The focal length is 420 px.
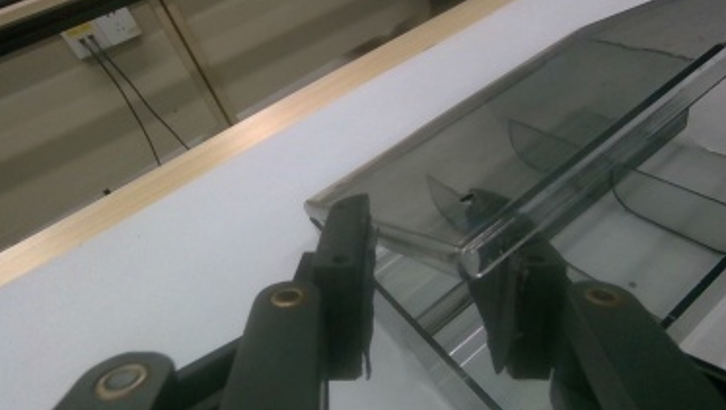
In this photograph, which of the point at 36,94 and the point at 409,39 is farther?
the point at 36,94

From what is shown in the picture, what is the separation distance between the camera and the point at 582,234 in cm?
18.9

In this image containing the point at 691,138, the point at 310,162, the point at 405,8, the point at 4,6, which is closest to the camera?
the point at 691,138

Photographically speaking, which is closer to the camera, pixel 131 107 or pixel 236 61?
pixel 131 107

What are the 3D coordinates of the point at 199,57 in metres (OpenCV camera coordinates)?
(-0.497, -0.451, 1.299)

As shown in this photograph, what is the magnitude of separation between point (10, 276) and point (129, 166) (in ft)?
3.501

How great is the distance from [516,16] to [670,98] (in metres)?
0.319

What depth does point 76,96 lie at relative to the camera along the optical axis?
115.4cm

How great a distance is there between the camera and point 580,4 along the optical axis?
0.371m

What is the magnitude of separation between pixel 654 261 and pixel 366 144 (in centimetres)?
18.6

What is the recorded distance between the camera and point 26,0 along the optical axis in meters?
0.731

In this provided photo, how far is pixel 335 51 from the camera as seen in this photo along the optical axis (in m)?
1.583

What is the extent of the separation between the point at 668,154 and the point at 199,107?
135.2 centimetres

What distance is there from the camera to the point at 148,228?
11.50 inches

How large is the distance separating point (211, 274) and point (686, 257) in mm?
230

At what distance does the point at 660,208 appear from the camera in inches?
7.39

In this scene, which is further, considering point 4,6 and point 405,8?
point 405,8

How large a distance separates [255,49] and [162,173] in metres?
1.124

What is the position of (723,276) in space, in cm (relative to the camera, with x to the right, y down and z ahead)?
(10.3, 2.1, 11.6)

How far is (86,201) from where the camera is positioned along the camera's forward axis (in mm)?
1269

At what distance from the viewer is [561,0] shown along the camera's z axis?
0.387m

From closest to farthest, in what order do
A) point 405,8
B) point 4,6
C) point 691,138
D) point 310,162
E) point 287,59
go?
point 691,138, point 310,162, point 4,6, point 287,59, point 405,8

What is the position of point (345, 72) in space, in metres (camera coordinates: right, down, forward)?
(-0.018, -0.142, 0.455)
